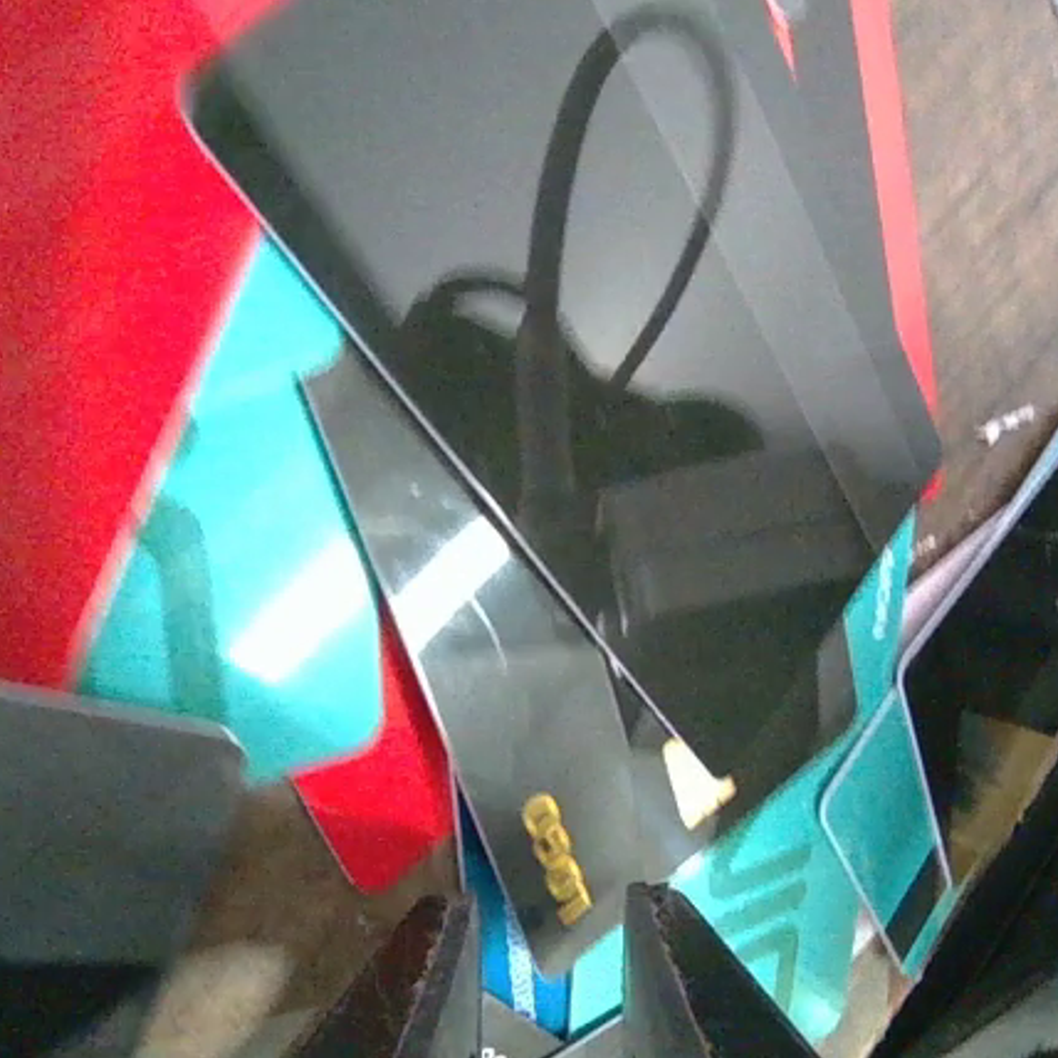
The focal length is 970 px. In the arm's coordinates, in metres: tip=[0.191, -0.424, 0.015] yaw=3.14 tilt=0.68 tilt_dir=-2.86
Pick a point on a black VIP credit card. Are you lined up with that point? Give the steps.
Black VIP credit card: pixel (589, 228)
Where the gripper would land, going straight down: (524, 928)
Gap right in the picture: about 0.007 m
Gap up in the picture: about 0.068 m
Picture right, in the arm's axes = (cos(yaw), sin(yaw)) = (cos(3.14), sin(3.14)) = (-1.000, 0.002)
Picture up, in the arm's axes = (-sin(yaw), cos(yaw)) = (-0.002, -1.000)
Move = gap right * picture right + gap up * picture up = 0.007 * (-1.000, 0.002) + 0.068 * (-0.002, -1.000) = (-0.007, -0.068) m
Target = tip + move = (0.191, -0.424) + (-0.007, -0.068) = (0.184, -0.492) m
Length of the move = sqrt((-0.007)^2 + (-0.068)^2) = 0.068 m
Lined up (within 0.02 m)? 0.068 >= 0.02, so no
